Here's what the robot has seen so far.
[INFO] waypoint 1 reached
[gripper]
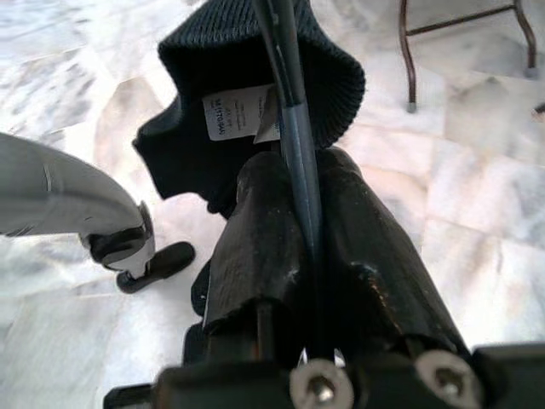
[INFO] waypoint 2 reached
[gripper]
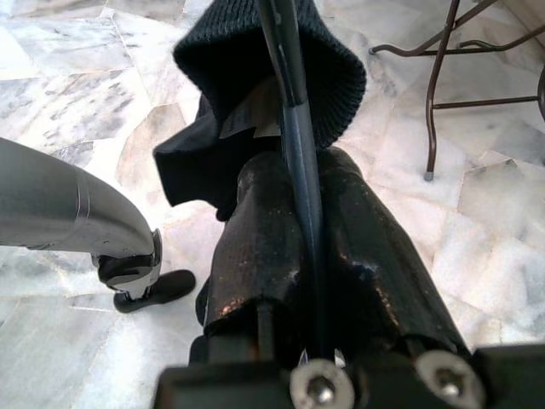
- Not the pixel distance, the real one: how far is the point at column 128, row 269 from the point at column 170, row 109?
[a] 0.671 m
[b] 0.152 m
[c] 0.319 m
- [a]
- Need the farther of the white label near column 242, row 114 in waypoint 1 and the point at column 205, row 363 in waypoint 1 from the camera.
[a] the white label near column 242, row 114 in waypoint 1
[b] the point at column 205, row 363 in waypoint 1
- [a]
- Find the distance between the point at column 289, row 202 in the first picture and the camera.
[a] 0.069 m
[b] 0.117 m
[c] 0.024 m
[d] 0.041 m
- [a]
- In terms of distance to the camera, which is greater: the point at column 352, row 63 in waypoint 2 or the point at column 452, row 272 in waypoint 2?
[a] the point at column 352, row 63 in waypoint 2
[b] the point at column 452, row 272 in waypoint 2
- [b]
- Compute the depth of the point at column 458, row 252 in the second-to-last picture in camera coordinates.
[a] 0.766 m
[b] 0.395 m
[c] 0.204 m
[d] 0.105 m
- [a]
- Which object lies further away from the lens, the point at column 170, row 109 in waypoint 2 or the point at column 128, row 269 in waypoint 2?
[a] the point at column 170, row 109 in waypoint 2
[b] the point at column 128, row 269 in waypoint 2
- [a]
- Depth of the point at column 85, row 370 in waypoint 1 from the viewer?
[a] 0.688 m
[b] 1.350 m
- [a]
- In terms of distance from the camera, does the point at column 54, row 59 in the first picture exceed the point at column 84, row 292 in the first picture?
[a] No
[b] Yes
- [b]
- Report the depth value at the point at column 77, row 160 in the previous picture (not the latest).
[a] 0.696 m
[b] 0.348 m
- [b]
